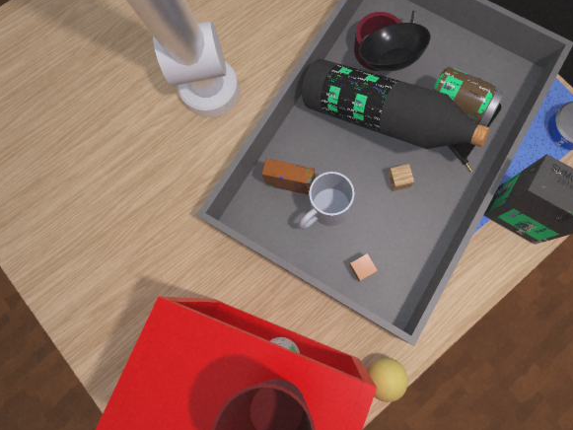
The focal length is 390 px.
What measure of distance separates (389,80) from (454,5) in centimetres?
26.4

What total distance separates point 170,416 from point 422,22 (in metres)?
0.80

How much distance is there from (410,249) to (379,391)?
0.797 feet

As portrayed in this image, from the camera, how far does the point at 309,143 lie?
29.17 inches

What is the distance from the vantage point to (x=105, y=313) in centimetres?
71.1

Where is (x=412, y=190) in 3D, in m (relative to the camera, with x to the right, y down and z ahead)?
(0.232, -0.044, 0.701)

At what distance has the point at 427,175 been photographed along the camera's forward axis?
0.70 m

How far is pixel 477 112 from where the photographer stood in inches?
24.65

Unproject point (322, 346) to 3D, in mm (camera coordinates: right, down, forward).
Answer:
(60, 219, 646)

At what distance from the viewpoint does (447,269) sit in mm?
595

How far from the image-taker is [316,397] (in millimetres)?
425

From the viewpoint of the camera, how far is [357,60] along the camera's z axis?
30.29 inches

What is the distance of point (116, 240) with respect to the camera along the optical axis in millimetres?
738

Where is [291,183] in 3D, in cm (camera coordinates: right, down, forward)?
(1.0, -5.3, 67.6)

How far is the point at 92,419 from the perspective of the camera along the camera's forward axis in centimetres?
125.2

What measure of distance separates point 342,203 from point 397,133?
6.29 inches
